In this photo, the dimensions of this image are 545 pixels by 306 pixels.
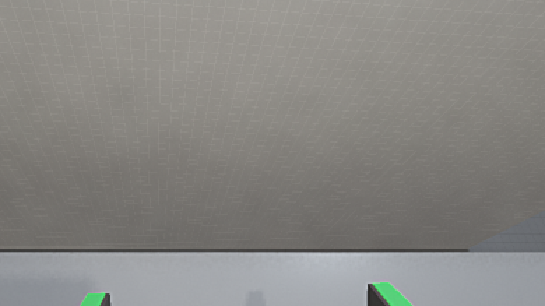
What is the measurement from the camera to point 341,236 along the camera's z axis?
102.9cm

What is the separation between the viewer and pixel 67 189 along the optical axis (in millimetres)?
688

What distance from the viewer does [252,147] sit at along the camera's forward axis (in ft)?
2.10

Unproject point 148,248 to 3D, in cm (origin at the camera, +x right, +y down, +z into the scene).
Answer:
(-29.5, 22.6, 98.0)

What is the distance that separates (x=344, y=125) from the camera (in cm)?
61.7

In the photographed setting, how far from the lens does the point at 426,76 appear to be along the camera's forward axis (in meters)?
0.55

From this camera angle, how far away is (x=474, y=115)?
63.4cm

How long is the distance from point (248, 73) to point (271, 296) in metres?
0.27

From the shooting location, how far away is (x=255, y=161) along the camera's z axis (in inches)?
26.64

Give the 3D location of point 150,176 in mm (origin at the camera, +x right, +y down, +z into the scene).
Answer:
(-201, 39, 682)

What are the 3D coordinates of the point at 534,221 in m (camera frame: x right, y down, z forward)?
(0.711, 0.193, 1.297)

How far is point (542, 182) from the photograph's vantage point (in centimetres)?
86.0

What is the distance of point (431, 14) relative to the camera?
0.46 metres
